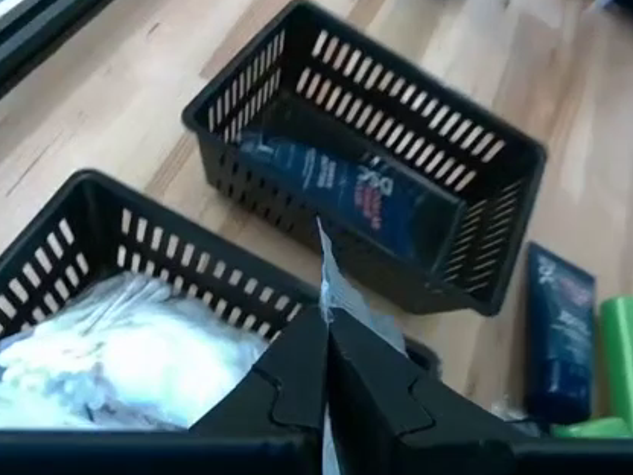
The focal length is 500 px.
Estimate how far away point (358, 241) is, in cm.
21.5
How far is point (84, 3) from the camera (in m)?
0.28
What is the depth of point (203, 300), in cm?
20.8
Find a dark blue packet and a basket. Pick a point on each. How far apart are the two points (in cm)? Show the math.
Dark blue packet: at (562, 293), depth ≈ 26.7 cm
Basket: at (314, 82), depth ≈ 28.6 cm
Difference in the image plane ≈ 18.0 cm
Depth difference = 28.6 - 26.7 = 1.9 cm
Distance = sqrt(difference in the image plane^2 + depth difference^2) = sqrt(18.0^2 + 1.9^2) = 18.1 cm
